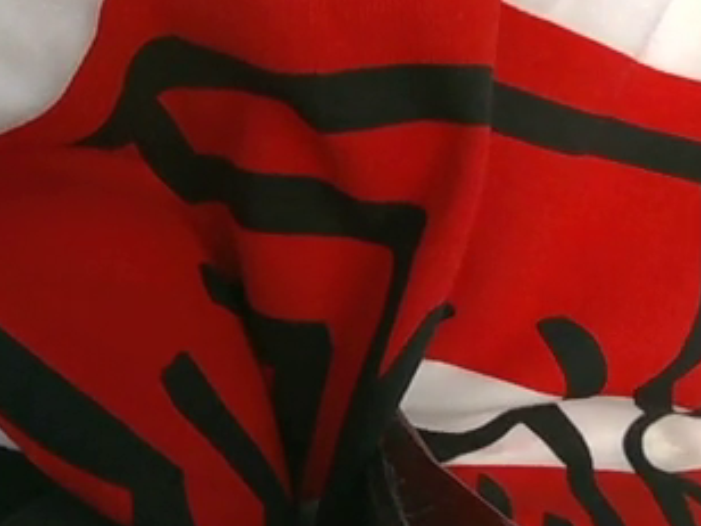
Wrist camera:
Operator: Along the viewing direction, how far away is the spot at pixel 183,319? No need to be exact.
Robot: ~11 centimeters.
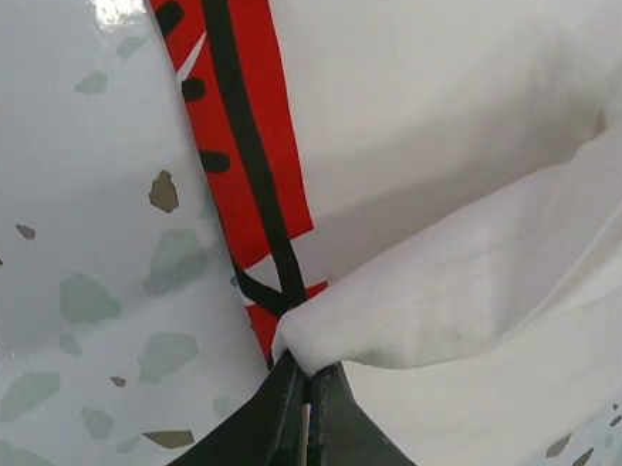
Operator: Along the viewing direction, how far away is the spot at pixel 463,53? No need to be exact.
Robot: ~20 centimeters.
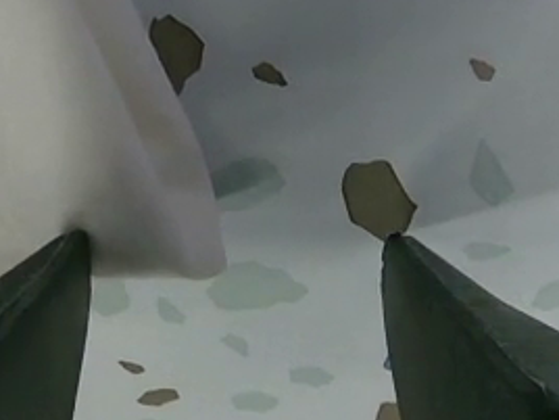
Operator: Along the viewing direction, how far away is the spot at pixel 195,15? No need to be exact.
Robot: ~13 centimeters.
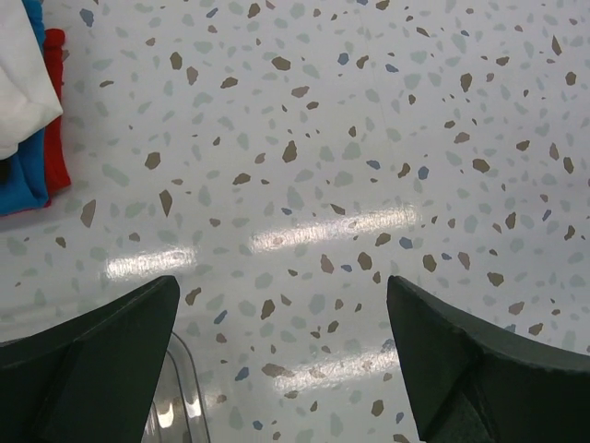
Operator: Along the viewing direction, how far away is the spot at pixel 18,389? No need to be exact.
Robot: ~6 centimeters.
